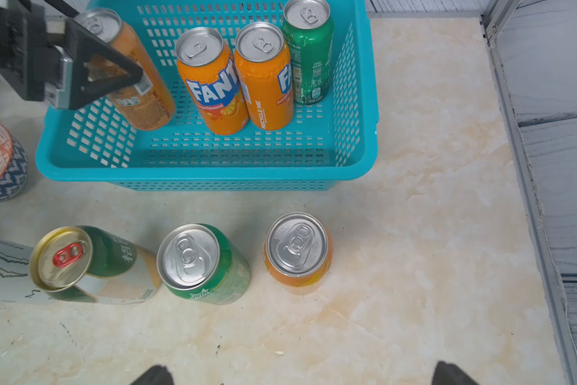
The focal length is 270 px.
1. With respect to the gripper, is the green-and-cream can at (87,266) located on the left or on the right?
left
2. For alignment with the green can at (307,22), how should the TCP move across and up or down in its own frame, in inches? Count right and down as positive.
0.1, -5.1
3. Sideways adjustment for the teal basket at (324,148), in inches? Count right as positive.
1.0
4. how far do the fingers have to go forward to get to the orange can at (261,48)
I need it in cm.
27.5
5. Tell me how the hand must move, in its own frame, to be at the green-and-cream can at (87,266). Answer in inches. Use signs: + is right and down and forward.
-7.3, 2.1, 5.0
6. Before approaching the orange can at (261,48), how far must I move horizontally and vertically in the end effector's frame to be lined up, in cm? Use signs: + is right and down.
-4.8, -10.4
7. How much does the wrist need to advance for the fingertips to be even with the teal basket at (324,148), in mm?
323
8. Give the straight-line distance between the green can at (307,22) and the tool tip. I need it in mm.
332
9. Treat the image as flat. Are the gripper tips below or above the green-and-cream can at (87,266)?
below
